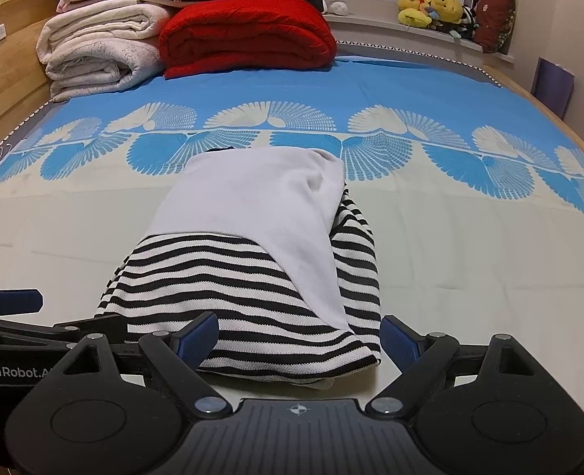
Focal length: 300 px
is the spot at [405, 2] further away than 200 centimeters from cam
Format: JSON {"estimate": false}
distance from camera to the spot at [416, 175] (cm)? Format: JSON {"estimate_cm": 45.8}
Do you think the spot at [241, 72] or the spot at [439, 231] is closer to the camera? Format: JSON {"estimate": "spot at [439, 231]"}
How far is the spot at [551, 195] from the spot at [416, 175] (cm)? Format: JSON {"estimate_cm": 32.4}
